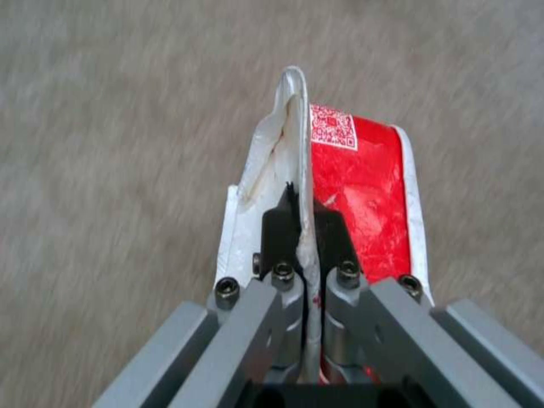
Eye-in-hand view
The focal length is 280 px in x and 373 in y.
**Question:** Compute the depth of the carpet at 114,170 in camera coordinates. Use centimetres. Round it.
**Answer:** 17 cm

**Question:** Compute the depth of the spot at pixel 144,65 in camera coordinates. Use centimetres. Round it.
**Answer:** 20 cm

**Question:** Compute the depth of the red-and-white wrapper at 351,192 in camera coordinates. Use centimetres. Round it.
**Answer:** 15 cm

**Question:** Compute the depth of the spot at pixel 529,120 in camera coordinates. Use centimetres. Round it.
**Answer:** 25 cm

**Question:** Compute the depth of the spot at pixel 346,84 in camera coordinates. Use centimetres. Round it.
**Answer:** 23 cm

